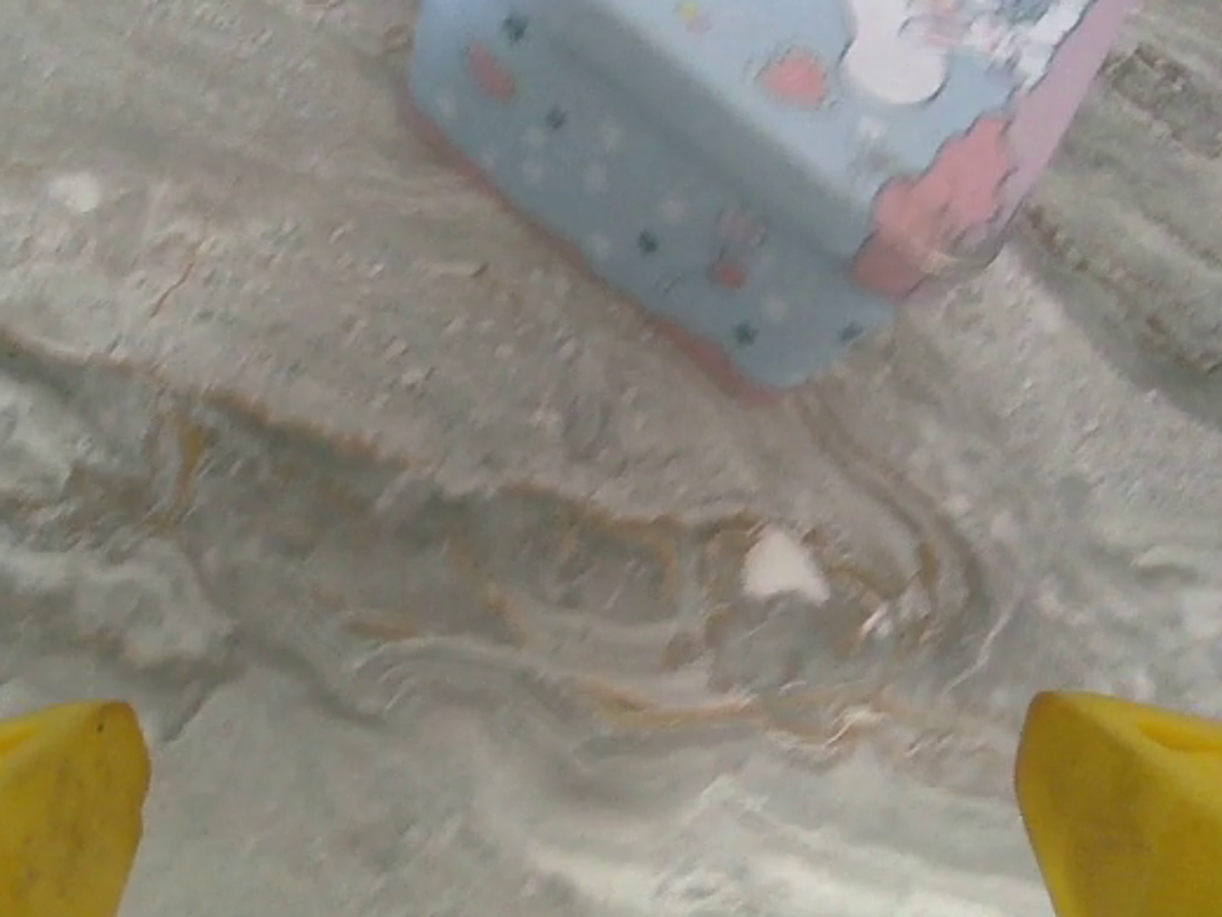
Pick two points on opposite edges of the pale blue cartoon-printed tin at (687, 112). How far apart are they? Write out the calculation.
Real span ≈ 14.5 cm
Opposite edges: (421, 112), (1072, 112)
Span in pixels = 1072 - 421 = 651 px
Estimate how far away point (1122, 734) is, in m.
0.080
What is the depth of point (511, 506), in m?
0.202
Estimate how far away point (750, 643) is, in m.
0.207
